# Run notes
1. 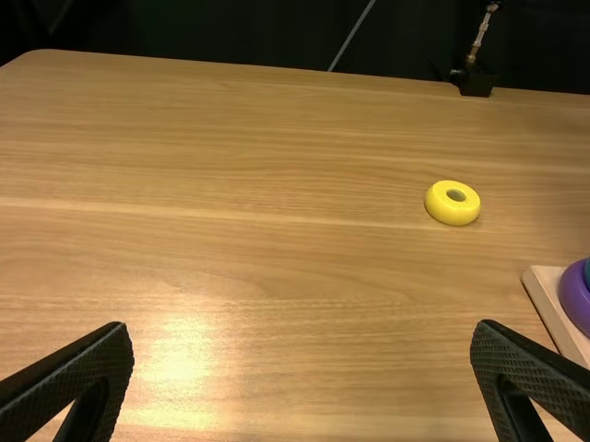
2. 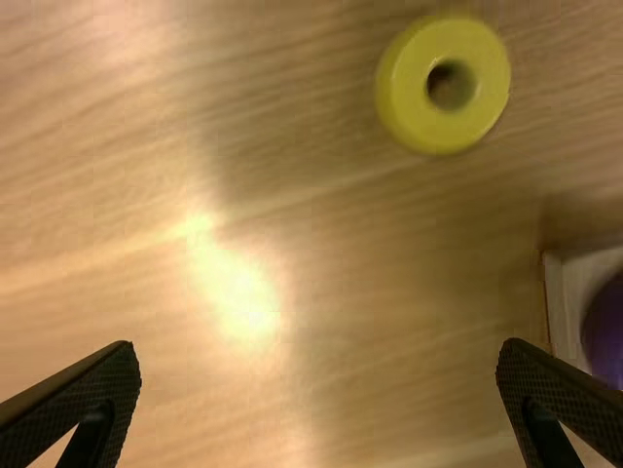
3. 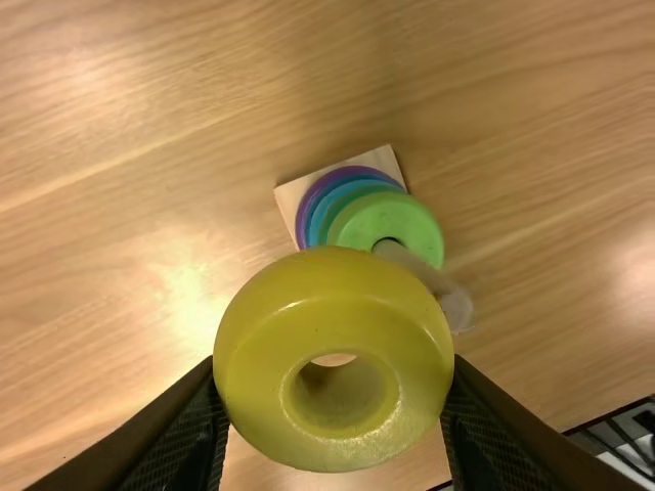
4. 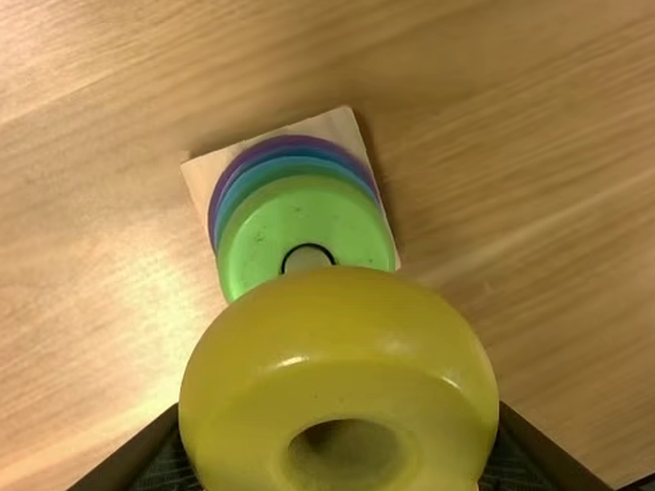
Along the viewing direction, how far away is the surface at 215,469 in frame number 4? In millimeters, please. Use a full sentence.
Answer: Measured from the camera, the surface at 215,469 in frame number 4 is 76 millimeters away.
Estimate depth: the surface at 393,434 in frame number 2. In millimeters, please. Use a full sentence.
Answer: The surface at 393,434 in frame number 2 is at a depth of 203 millimeters.
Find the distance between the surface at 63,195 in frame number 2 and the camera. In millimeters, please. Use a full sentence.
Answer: The camera is separated from the surface at 63,195 in frame number 2 by 158 millimeters.
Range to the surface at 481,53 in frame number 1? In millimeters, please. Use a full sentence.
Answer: The surface at 481,53 in frame number 1 has a depth from the camera of 646 millimeters.
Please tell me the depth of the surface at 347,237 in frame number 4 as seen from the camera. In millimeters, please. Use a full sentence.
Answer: The surface at 347,237 in frame number 4 has a depth from the camera of 159 millimeters.
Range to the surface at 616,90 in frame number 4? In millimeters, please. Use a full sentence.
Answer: The distance from the camera to the surface at 616,90 in frame number 4 is 273 millimeters.
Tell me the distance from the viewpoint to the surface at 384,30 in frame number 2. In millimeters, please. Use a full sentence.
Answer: The image puts the surface at 384,30 in frame number 2 at a depth of 144 millimeters.
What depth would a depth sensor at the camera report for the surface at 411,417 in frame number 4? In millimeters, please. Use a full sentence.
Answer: From where the picture was taken, the surface at 411,417 in frame number 4 is about 71 millimeters away.
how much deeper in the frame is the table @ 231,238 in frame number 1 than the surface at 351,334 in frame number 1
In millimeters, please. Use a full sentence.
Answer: Compared with the surface at 351,334 in frame number 1, the table @ 231,238 in frame number 1 is farther from the lens by 55 millimeters.
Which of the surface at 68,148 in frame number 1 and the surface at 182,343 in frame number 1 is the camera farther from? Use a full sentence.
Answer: Between the surface at 182,343 in frame number 1 and the surface at 68,148 in frame number 1, the one that lies farther from the camera is the surface at 68,148 in frame number 1.
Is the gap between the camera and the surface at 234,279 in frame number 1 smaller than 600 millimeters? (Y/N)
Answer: Y
